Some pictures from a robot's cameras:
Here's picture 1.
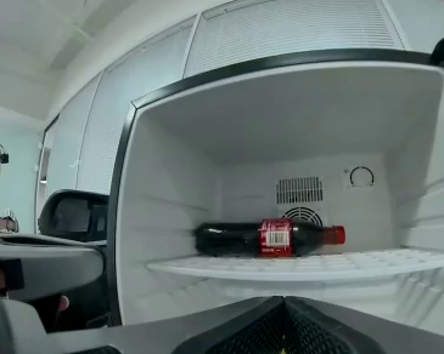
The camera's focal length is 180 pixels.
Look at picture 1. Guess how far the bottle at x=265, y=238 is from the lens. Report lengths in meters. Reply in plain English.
From the lens, the bottle at x=265, y=238 is about 0.247 metres away.
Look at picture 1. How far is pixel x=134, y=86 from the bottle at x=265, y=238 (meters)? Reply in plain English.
distance from pixel x=134, y=86 to the bottle at x=265, y=238 is roughly 1.416 metres
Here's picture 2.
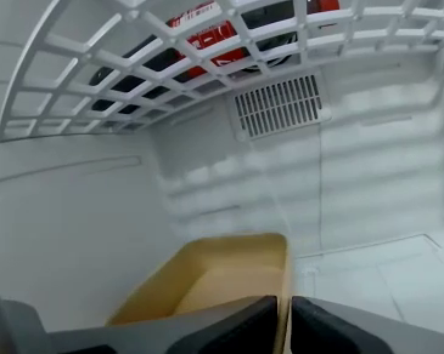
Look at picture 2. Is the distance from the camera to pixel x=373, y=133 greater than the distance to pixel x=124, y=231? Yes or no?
No.
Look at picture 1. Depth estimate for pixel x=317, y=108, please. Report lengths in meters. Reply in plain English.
Looking through the camera, pixel x=317, y=108 is about 0.204 metres away.
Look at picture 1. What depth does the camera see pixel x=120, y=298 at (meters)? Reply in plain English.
The depth of pixel x=120, y=298 is 0.184 metres.
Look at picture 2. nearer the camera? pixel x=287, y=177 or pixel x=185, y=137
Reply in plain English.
Looking at pixel x=287, y=177 and pixel x=185, y=137, the camera sits closer to pixel x=287, y=177.
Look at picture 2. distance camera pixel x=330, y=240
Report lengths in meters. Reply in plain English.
From where the picture was taken, pixel x=330, y=240 is about 0.181 metres away.
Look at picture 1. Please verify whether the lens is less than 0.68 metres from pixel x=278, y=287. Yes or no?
Yes.
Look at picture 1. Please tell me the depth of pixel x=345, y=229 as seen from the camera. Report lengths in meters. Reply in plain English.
The depth of pixel x=345, y=229 is 0.260 metres.
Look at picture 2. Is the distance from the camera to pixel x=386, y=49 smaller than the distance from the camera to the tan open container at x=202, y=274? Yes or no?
Yes.
